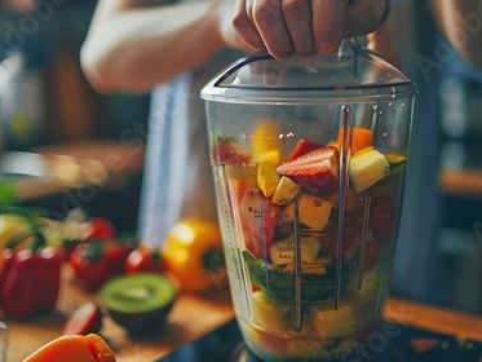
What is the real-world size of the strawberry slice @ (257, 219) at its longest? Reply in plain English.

Around 4.9 cm long.

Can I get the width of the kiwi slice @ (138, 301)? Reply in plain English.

5.5 cm or so.

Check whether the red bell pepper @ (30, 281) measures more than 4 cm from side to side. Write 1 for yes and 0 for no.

1

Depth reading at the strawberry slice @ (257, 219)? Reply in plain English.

Around 65.2 cm.

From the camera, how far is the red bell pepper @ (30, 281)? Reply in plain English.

The camera is 76.9 cm from the red bell pepper @ (30, 281).

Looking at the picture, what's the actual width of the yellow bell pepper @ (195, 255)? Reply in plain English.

That'd be about 6.3 cm.

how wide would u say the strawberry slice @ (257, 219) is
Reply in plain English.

I'd estimate 2.6 cm.

